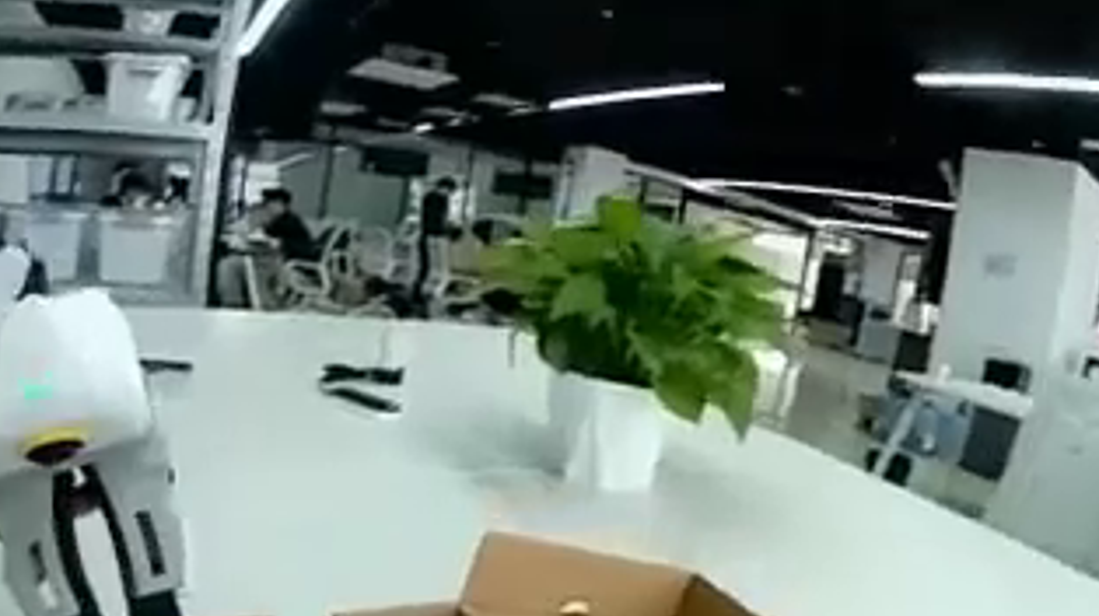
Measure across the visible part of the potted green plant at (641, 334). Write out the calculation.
True size ≈ 26.6 cm
Endpoints: (555, 373), (772, 277)
Size in pixels = √((772 - 555)² + (373 - 277)²) = 237 px
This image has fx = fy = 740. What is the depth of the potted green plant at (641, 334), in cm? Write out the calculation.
Depth = focal length · true size / size in pixels = 740 · 26.6 / 237 = 83.1 cm
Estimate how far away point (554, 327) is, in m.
0.79
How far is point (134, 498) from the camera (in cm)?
26.9
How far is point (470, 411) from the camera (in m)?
1.11
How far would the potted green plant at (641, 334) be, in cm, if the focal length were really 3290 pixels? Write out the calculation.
Depth = focal length · true size / size in pixels = 3290 · 26.6 / 237 = 369.3 cm
